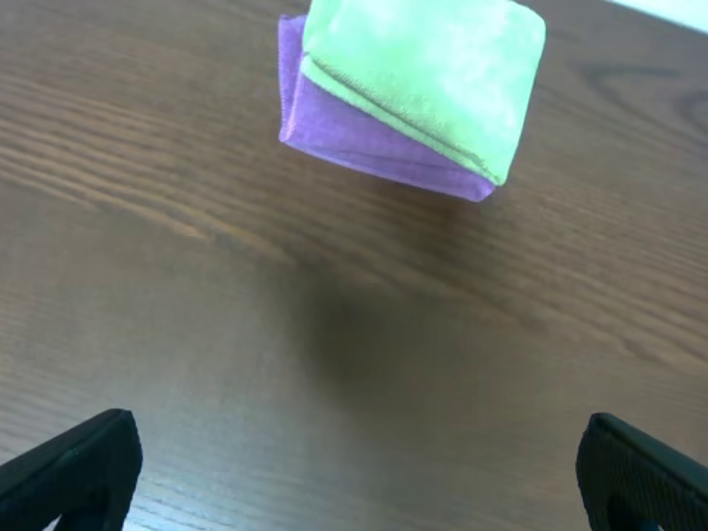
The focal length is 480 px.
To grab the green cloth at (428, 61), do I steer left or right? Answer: Easy: right.
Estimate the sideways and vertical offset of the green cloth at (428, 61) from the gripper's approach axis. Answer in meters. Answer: The gripper should go 0.047 meters right and 0.056 meters up.
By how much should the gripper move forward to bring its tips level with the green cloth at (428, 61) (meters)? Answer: 0.259 meters ahead.
